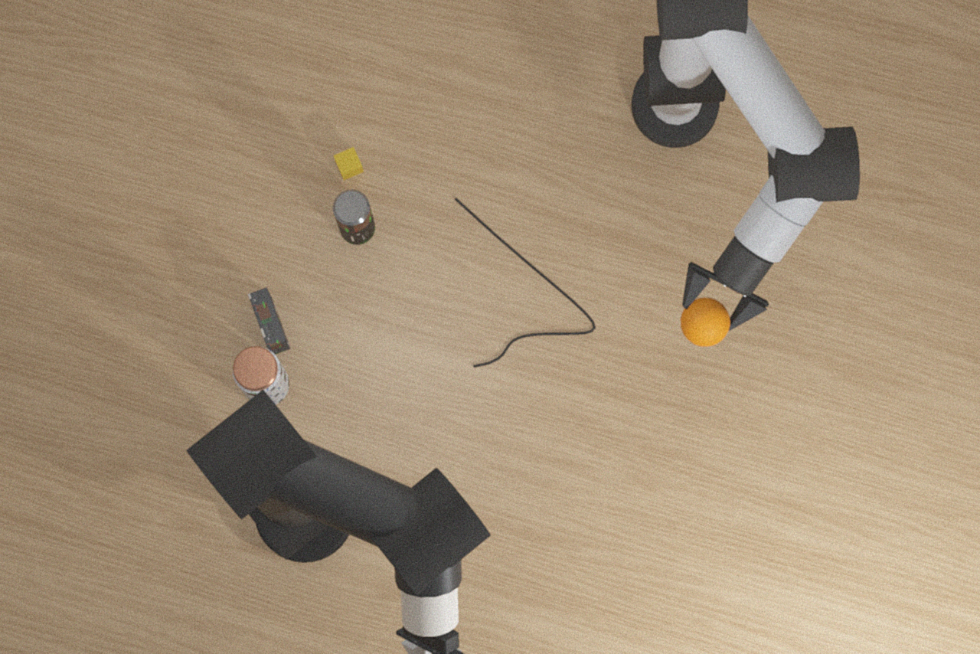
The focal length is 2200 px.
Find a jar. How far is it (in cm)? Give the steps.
Location: (260, 374)
Edge pixels: (241, 389), (280, 363)
Size in pixels = √((280 - 241)² + (389 - 363)²) = 47 px
Real size ≈ 6.5 cm
Depth = focal length × real size / size in pixels = 2200 × 6.5 / 47 = 304.3 cm
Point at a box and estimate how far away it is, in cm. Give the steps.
Location: (269, 321)
Edge pixels: (257, 290), (280, 351)
Size in pixels = √((280 - 257)² + (351 - 290)²) = 65 px
Real size ≈ 9.4 cm
Depth = focal length × real size / size in pixels = 2200 × 9.4 / 65 = 318.2 cm
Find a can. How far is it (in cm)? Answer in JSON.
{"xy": [354, 217], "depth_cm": 312.4}
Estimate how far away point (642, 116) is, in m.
3.25
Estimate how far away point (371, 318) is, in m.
3.23
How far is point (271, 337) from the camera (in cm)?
316.0
